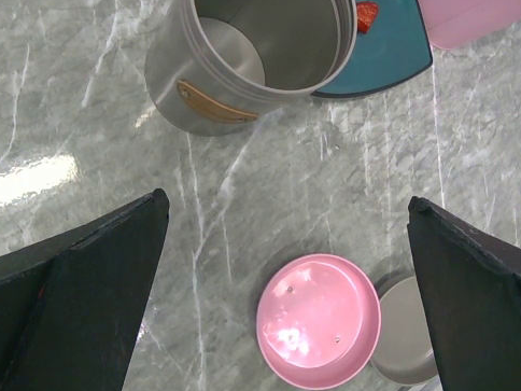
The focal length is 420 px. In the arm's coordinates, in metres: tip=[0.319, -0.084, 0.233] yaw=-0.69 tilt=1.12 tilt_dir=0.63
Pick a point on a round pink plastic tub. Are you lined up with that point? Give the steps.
Round pink plastic tub: at (320, 308)
Spot straight below the gripper: (171, 217)
Offset right in the picture ≈ 0.136 m
Offset up in the picture ≈ -0.080 m
Picture right, in the arm's axes = (cos(yaw), sin(yaw)) = (cos(-0.69), sin(-0.69)) = (0.771, -0.637)
Picture up, in the arm's axes = (-sin(yaw), cos(yaw)) = (0.637, 0.771)
Move = offset right · picture right + offset up · picture up = 0.136 · (0.771, -0.637) + (-0.080) · (0.637, 0.771) = (0.054, -0.148) m
Goal = tip + move = (0.319, -0.084) + (0.054, -0.148) = (0.373, -0.232) m
Distance to move = √(0.054² + (-0.148)²) = 0.158 m
Lined up (within 0.02 m)? 0.158 ≥ 0.02, so no
